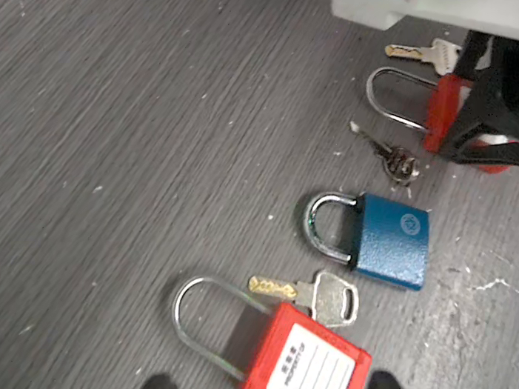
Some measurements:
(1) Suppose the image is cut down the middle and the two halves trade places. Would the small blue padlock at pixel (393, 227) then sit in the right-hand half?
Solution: No
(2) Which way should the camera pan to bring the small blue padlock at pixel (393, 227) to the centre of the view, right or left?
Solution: Right
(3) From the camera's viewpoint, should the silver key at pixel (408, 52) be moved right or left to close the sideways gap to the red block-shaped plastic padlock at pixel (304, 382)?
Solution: Left
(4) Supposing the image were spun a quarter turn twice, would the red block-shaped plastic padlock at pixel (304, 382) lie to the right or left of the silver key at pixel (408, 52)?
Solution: Right
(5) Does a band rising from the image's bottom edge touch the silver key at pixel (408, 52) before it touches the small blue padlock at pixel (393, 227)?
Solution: No
